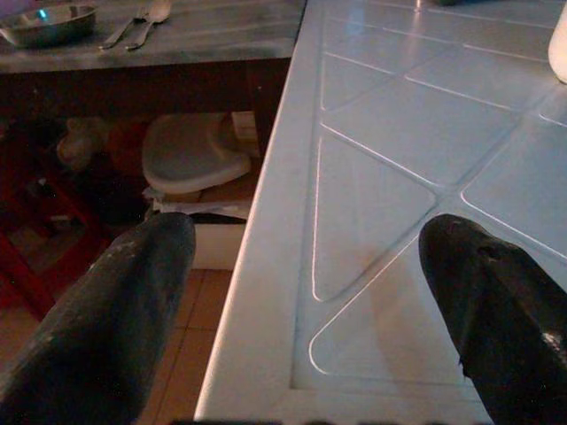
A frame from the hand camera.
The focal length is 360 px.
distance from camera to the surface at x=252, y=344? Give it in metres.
0.118 metres
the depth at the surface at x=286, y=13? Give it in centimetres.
48.3 centimetres
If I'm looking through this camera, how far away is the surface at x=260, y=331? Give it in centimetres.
12.1 centimetres
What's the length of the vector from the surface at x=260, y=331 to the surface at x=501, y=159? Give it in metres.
0.152 metres
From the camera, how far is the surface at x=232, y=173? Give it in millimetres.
916 millimetres
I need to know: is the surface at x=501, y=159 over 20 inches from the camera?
No
